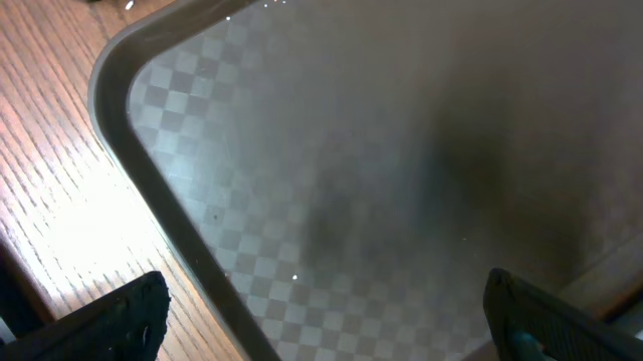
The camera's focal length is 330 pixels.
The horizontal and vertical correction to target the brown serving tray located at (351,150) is 0.8 inches to the right and 0.0 inches up.
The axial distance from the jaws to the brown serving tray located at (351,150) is 5.0 inches.
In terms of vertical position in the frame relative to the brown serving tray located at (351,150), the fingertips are further down.
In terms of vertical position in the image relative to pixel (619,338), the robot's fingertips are further up.
